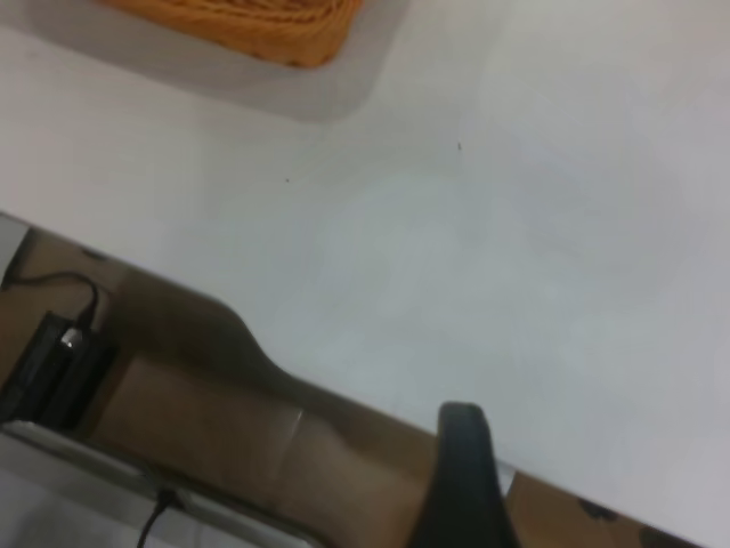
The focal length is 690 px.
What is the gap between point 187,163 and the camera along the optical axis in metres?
0.432

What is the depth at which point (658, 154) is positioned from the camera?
16.97 inches

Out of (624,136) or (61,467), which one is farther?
(61,467)

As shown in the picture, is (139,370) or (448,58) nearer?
(448,58)

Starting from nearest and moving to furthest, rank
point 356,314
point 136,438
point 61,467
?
point 356,314
point 61,467
point 136,438

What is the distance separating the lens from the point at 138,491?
714 millimetres

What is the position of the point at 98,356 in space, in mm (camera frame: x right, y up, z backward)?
(-451, -134, -1209)

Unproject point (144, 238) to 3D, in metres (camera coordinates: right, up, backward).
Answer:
(-0.130, 0.025, -0.421)

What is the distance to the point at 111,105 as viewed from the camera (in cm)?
44.1

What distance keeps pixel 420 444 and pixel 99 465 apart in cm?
56.2

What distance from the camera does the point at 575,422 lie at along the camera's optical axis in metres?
0.394

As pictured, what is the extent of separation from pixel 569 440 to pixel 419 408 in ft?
0.280

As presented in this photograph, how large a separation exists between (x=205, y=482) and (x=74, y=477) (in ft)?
1.745

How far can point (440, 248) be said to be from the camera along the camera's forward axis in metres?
0.418

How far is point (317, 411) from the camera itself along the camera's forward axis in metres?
1.230

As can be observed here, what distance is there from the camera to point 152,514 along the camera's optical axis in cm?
68.6

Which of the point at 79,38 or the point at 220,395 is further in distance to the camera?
the point at 220,395

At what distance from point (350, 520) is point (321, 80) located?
3.030 feet

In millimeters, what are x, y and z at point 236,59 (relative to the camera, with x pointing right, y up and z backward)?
(-78, 141, -448)

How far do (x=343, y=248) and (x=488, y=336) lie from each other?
0.329ft

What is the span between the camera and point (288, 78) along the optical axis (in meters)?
0.444

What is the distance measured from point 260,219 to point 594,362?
21.4 centimetres

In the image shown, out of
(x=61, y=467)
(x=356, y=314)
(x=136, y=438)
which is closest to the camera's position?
(x=356, y=314)
